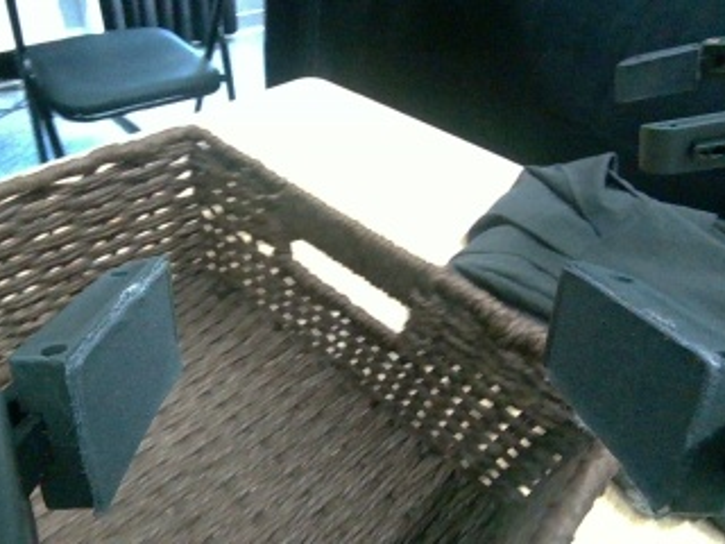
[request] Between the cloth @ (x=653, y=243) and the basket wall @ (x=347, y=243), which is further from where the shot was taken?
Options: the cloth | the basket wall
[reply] the cloth
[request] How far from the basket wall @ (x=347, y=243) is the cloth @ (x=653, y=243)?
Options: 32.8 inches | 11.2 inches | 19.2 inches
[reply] 11.2 inches
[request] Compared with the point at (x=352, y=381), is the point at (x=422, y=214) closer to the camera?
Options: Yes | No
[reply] No
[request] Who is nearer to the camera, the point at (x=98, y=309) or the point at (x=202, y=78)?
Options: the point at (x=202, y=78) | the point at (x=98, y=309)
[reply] the point at (x=98, y=309)
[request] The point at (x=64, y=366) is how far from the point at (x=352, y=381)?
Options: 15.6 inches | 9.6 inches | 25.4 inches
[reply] 9.6 inches
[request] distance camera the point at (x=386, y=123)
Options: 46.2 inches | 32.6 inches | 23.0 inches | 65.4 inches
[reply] 23.0 inches
